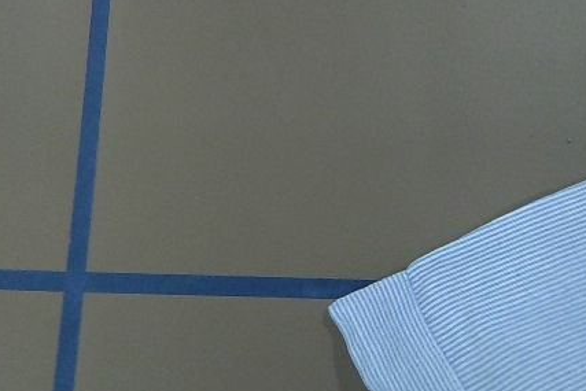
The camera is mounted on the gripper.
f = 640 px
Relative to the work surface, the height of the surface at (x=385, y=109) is 0.0 cm.
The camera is 33.4 cm above the work surface.
